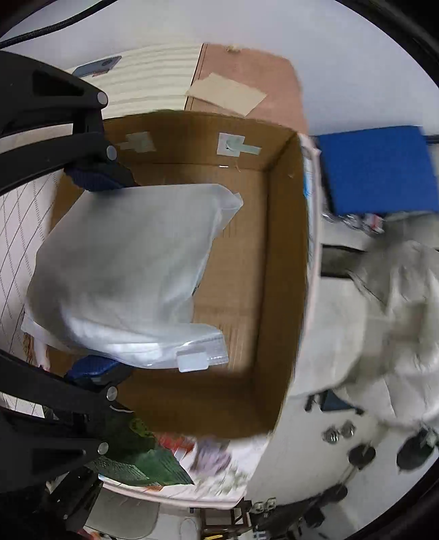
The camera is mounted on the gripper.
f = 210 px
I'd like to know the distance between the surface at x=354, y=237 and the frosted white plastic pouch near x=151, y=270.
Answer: My estimate is 73 cm.
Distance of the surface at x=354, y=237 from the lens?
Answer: Depth: 58 cm.
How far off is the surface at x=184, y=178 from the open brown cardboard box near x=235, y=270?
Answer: They're about 14 cm apart.
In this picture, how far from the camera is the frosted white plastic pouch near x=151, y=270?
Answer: Close to 8 cm.
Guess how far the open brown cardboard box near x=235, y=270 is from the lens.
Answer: Looks like 26 cm.
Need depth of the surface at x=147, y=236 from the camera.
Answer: It's roughly 9 cm from the lens.
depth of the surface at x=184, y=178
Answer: I'd estimate 26 cm.
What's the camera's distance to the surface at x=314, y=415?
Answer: It's 98 cm away.
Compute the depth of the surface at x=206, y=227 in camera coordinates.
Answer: It's roughly 9 cm from the lens.
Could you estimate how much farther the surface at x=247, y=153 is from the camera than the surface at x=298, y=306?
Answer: My estimate is 7 cm.
